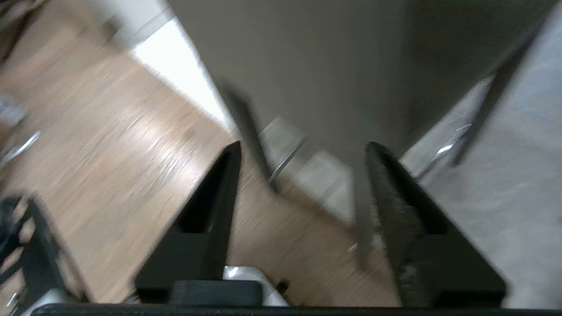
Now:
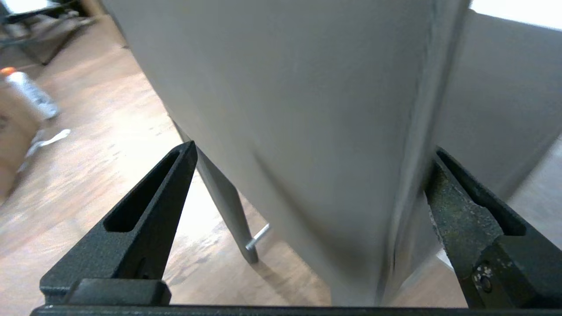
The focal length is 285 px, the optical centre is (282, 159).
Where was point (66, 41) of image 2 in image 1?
[21, 29]
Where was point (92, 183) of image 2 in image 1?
[68, 188]
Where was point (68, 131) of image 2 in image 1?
[40, 133]
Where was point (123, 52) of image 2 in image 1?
[80, 37]
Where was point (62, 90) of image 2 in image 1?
[26, 88]
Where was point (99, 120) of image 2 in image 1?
[66, 119]
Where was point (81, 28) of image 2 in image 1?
[33, 12]
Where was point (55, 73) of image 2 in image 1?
[16, 67]
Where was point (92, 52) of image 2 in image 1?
[50, 40]
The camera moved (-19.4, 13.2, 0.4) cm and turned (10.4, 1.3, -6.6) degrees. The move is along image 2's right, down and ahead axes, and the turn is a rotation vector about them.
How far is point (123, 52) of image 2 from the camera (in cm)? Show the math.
Match in image 1: (80, 37)
Lens distortion: small
Without the rotation = (80, 37) rotated by (-10.4, -1.3, 6.6) degrees = (95, 72)
Disparity in x = 95 - 123 = -28 px
Pixels from centre = 95 - 282 = -187 px
Depth = (focal length * move right - pixels from centre * move ahead) / disparity = (285 * (-19.4) - (-187) * 0.4) / (-28) = (-5529 - (-74.8)) / (-28) = -5454.2 / (-28) = 194.8 cm
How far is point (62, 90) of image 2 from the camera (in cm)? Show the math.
Match in image 1: (26, 88)
Lens distortion: small
Without the rotation = (26, 88) rotated by (-10.4, -1.3, 6.6) degrees = (31, 112)
Disparity in x = 31 - 62 = -31 px
Pixels from centre = 31 - 282 = -251 px
Depth = (focal length * move right - pixels from centre * move ahead) / disparity = (285 * (-19.4) - (-251) * 0.4) / (-31) = (-5529 - (-100.4)) / (-31) = -5428.6 / (-31) = 175.1 cm
